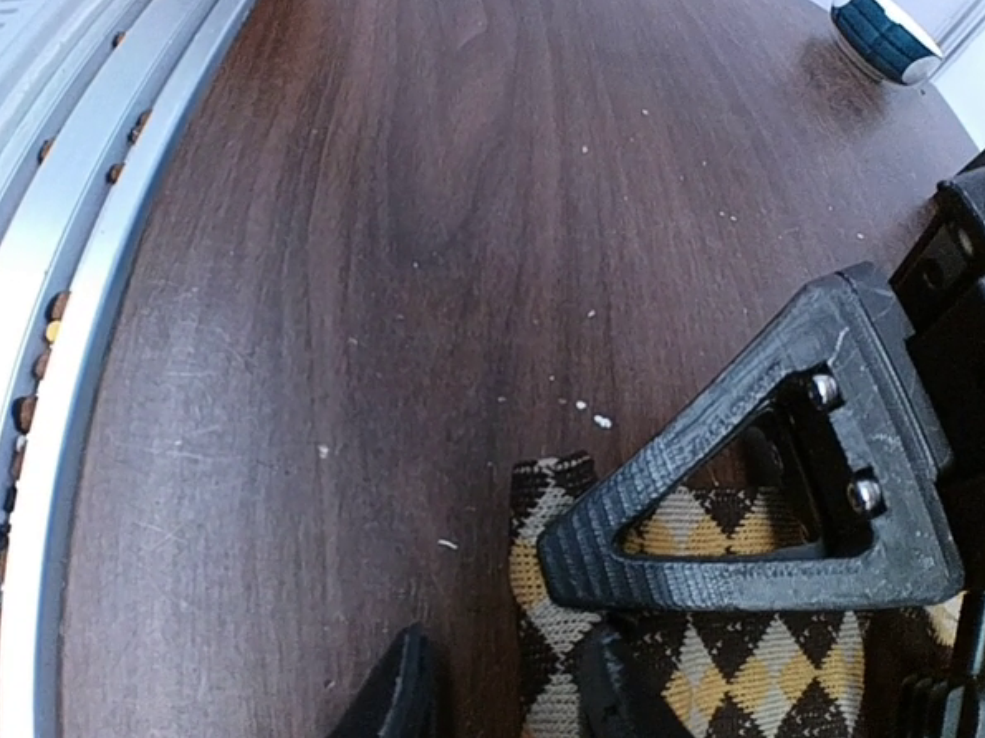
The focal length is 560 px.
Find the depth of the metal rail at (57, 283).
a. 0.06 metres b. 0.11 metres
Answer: b
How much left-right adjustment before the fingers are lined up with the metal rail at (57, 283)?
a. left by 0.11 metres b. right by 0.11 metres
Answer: a
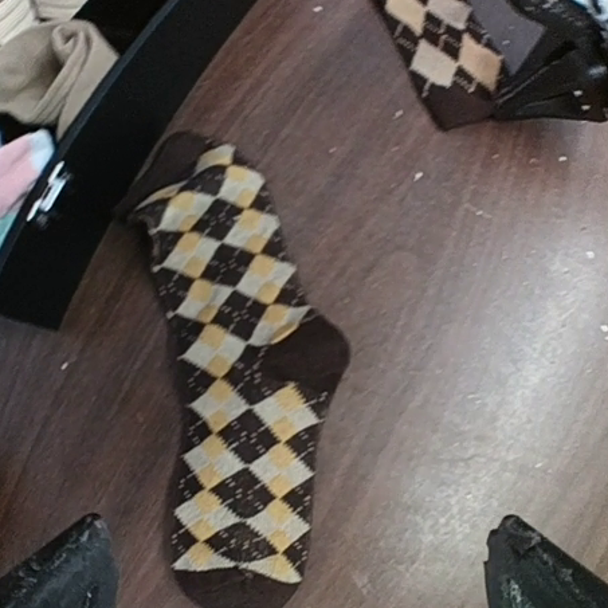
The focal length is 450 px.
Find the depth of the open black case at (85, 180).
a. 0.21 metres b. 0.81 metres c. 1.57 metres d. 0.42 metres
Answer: a
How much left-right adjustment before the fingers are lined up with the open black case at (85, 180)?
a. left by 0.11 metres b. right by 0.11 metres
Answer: a
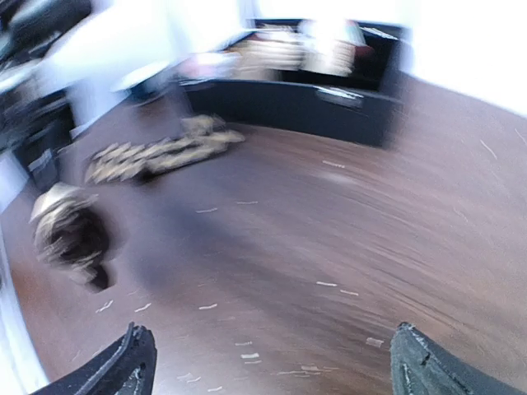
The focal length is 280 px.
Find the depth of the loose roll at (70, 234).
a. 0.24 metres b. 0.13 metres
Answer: b
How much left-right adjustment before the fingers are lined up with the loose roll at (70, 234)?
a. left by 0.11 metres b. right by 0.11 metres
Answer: a
